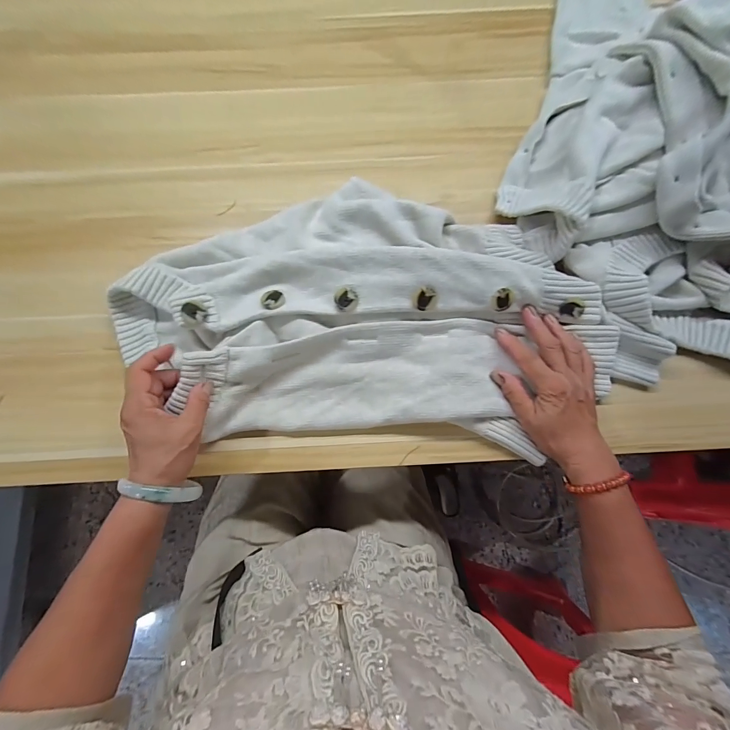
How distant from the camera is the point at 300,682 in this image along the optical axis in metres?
0.231

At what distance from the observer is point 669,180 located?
37.8cm

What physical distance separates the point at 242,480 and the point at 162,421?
179 millimetres

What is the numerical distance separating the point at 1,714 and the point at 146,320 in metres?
0.347

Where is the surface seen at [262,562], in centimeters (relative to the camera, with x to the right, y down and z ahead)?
(-11.7, 22.5, 40.1)

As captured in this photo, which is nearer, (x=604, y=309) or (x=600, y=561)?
(x=600, y=561)

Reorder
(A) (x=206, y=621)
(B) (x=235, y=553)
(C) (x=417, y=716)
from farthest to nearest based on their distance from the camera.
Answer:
(B) (x=235, y=553), (A) (x=206, y=621), (C) (x=417, y=716)

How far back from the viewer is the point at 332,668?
0.240 m

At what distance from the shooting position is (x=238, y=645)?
31.4 cm

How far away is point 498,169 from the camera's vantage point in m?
0.481

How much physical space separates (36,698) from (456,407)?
15.60 inches

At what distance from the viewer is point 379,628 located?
0.946ft

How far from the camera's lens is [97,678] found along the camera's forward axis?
27.1cm

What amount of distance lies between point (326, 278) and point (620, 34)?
0.560 meters

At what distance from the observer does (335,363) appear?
39.0 centimetres

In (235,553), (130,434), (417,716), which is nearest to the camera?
(417,716)

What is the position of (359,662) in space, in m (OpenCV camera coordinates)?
(-0.004, 0.211, 0.249)

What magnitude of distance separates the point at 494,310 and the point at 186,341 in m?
0.353

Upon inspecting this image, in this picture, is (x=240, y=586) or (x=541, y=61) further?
(x=541, y=61)

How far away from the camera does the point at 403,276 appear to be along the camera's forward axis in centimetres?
38.3

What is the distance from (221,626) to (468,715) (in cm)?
26.9

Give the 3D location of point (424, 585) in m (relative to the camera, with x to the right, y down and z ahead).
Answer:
(0.067, 0.249, 0.396)

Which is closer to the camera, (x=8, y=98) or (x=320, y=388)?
(x=320, y=388)
